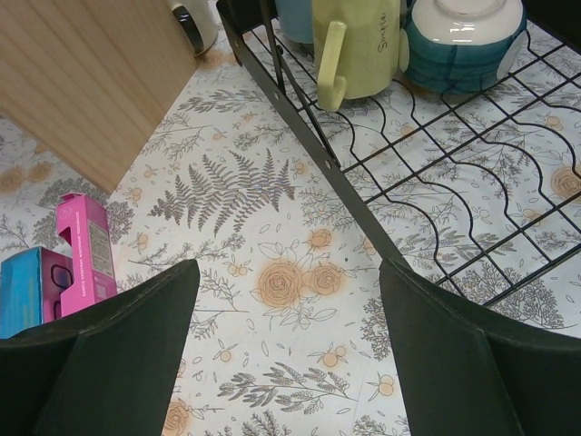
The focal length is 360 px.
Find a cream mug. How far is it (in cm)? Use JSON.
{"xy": [356, 32], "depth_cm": 29.5}
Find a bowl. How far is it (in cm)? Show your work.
Location: (460, 45)
Edge pixels: (400, 47), (520, 47)
Apparent span = 520 − 400 = 120 px
True span ≈ 10.3 cm
Depth = focal length × true span / apparent span = 360 × 10.3 / 120 = 30.9 cm
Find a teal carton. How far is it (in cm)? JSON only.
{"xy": [37, 274], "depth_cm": 31.2}
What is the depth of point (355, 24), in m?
0.290
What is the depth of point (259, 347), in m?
0.303
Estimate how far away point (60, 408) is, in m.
0.063
